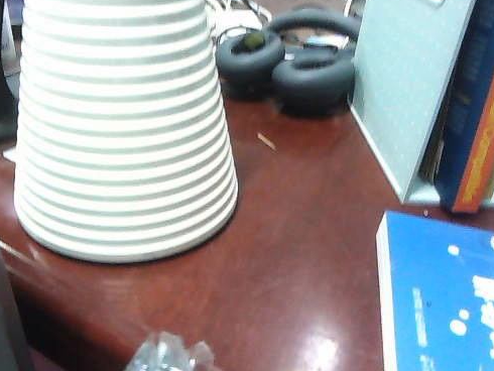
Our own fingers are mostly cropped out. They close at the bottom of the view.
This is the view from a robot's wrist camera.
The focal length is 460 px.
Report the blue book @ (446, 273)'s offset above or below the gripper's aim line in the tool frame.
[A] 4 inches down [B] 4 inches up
A
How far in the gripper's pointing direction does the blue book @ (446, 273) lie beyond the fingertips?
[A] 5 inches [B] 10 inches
A
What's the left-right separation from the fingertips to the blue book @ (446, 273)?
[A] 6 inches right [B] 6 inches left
A
